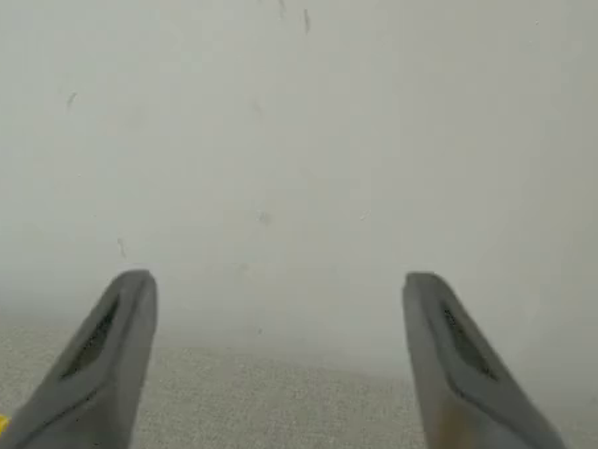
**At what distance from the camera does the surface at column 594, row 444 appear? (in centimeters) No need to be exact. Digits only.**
37

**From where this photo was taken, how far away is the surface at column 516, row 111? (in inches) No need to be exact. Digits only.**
16

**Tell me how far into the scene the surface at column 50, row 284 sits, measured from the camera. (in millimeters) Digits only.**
579

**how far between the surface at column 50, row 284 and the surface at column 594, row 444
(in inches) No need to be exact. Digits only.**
18

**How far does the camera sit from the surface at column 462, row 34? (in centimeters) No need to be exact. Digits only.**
40

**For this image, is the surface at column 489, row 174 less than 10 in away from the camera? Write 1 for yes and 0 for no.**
0

